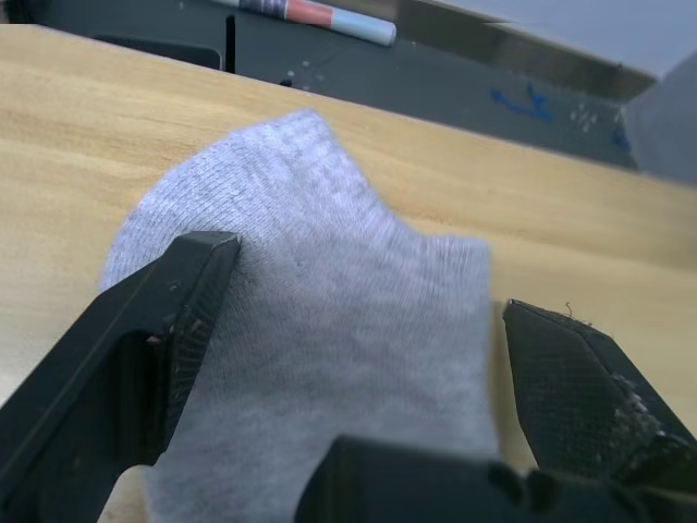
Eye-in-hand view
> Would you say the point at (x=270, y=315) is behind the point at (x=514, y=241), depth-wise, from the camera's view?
Nope.
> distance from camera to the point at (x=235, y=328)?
Around 3.7 inches.
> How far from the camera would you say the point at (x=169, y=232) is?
Around 3.8 inches.
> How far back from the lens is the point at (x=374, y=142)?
Around 5.0 inches.
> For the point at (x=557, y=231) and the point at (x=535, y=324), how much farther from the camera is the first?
Around 1.5 inches.
